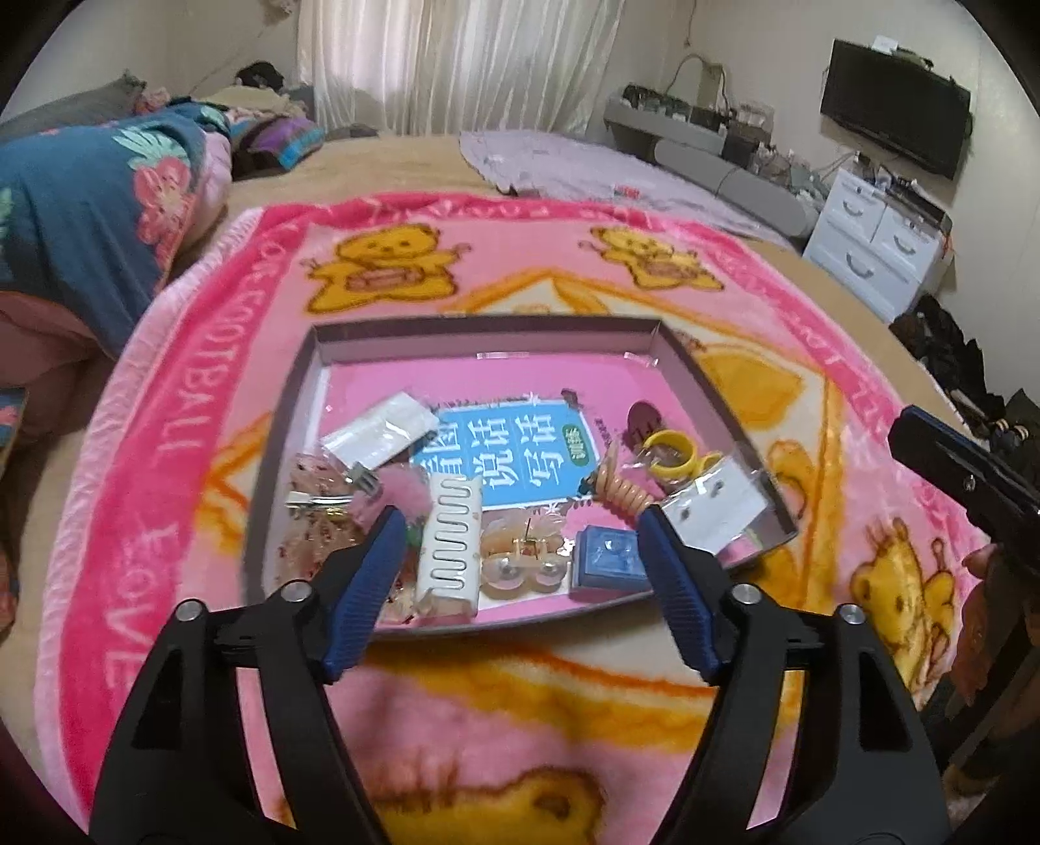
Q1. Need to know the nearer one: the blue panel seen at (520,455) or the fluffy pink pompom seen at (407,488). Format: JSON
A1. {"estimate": "fluffy pink pompom"}

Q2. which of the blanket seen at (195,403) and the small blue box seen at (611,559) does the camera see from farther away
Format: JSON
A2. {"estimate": "blanket"}

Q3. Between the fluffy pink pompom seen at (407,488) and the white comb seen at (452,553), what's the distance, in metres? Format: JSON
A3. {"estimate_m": 0.035}

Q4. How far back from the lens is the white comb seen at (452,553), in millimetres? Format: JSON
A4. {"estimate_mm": 169}

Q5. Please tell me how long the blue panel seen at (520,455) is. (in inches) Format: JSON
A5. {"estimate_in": 4.7}

